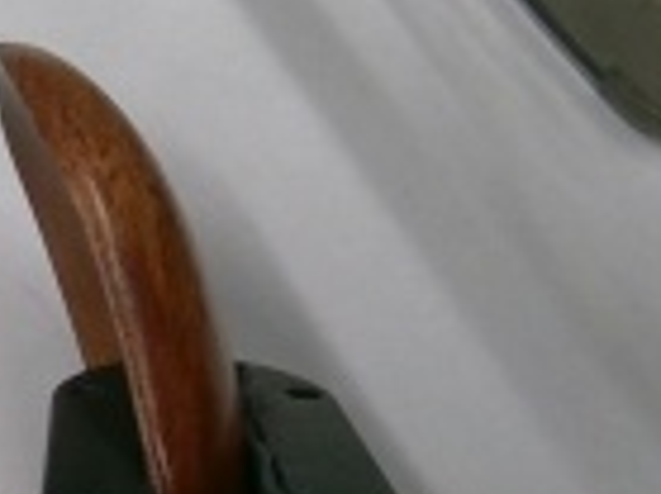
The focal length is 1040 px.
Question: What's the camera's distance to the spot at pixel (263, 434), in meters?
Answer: 0.083 m

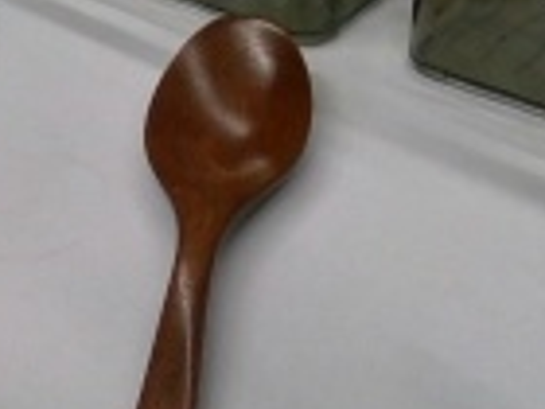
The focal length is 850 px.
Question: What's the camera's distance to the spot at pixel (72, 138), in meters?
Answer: 0.229 m

